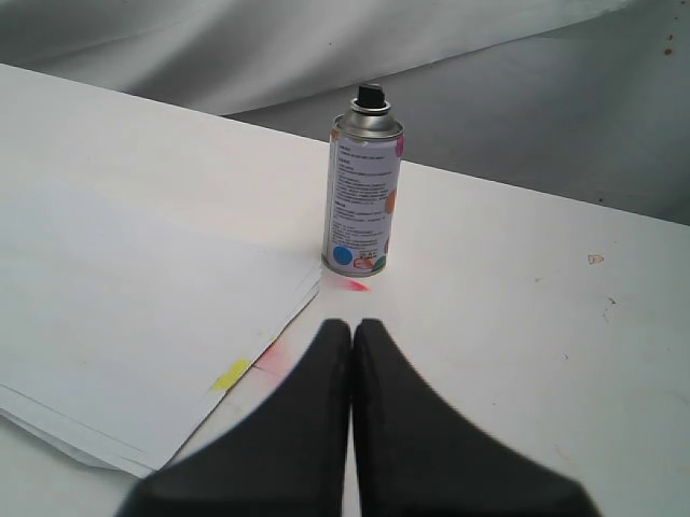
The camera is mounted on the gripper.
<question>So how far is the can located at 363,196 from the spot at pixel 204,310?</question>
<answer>6.0 inches.</answer>
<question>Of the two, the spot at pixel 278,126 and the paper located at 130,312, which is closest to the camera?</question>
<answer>The paper located at 130,312.</answer>
